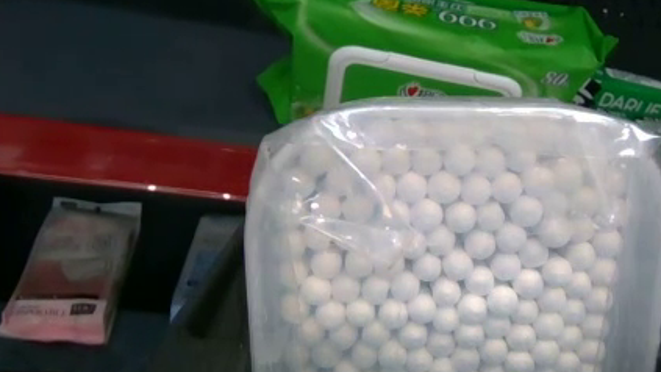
Q: Can you tell me which is farther away, the spot at pixel (588, 50) or the spot at pixel (0, 67)?
A: spot at pixel (0, 67)
Q: Can you tell me which is farther away, the spot at pixel (75, 130) or the spot at pixel (152, 24)?
A: spot at pixel (152, 24)
Q: Can you tell me which is farther away, the spot at pixel (121, 97) or the spot at pixel (403, 69)?
A: spot at pixel (121, 97)
Q: How far does the spot at pixel (147, 8) lie from the point of view of this shot in centimeters? No need to be exact. Just the number.
A: 46
Q: In three-dimensional space, how far apart are the spot at pixel (0, 67) and the spot at pixel (75, 130) in centimeters? No need to be exact. Just the number.
A: 8
